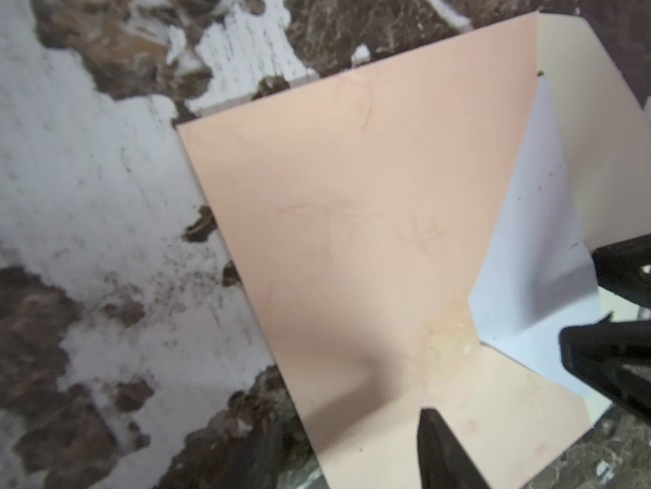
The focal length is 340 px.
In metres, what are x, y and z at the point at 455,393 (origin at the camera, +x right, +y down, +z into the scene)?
(0.046, 0.048, 0.117)

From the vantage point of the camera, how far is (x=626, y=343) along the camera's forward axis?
0.088 meters

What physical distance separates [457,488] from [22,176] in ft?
0.344

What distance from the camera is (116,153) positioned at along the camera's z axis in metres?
0.078

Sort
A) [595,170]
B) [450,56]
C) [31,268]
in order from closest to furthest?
[31,268] < [450,56] < [595,170]

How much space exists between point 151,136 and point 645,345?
0.132 metres

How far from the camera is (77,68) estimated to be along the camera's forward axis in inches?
2.90

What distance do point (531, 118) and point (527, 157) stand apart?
12 millimetres

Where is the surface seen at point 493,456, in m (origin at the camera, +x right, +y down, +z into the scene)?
(0.065, 0.076, 0.129)

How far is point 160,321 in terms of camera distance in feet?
0.285

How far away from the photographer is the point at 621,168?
5.05 inches

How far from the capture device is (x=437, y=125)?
0.326ft

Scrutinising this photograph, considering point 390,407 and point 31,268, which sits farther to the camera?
point 390,407

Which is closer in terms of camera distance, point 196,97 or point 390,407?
point 196,97

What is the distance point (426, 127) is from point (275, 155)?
0.046 metres

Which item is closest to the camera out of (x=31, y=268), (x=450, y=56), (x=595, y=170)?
(x=31, y=268)

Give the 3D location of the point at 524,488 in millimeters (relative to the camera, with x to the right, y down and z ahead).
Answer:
(85, 96, 141)

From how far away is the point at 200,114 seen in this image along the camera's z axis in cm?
8.2

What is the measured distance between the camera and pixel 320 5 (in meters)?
0.085

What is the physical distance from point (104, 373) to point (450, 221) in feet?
0.331

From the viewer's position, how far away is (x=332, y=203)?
0.308ft

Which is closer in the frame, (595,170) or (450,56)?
(450,56)

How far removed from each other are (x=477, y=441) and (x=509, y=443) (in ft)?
0.059
